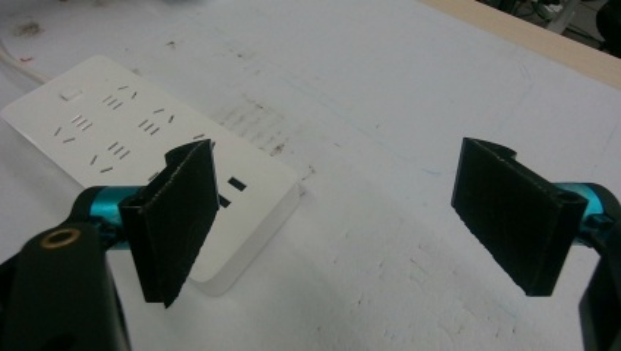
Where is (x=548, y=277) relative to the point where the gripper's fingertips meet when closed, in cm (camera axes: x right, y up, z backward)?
(4.9, -1.8, 3.6)

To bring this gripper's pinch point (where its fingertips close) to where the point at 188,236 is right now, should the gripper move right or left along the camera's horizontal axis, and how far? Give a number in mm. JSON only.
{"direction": "left", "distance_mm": 43}

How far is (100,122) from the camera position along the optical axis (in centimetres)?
22.4

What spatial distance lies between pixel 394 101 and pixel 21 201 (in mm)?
294

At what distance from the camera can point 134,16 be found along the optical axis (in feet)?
1.150

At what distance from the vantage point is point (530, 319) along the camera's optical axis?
18.0 cm

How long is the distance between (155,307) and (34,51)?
0.303m

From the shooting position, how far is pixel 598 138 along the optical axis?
0.833 ft

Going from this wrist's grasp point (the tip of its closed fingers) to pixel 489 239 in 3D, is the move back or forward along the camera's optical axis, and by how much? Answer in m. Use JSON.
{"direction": "back", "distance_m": 0.019}

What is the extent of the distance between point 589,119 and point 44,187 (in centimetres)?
43.2

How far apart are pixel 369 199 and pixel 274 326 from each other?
102mm

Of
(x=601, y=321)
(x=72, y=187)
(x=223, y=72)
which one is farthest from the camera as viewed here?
(x=223, y=72)

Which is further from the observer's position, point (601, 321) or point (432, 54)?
point (432, 54)

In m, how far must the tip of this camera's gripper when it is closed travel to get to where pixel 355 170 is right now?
0.128

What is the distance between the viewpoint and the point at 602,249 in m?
0.068

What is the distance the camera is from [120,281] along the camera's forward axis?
7.57 inches

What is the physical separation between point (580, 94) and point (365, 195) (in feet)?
0.744

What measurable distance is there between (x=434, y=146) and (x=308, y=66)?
0.139 m

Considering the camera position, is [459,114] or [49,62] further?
[49,62]

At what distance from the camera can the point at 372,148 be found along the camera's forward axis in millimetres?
248

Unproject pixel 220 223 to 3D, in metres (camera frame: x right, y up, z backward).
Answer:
(-0.051, -0.027, -0.181)

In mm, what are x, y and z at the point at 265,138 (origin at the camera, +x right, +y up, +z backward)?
(-35, 29, -254)

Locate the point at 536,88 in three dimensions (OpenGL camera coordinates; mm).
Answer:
(205, 78, -285)

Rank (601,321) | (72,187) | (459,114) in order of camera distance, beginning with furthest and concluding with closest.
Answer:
(459,114), (72,187), (601,321)

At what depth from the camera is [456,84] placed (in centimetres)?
28.9

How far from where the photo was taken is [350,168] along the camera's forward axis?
0.238 metres

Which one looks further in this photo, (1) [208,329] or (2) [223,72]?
(2) [223,72]
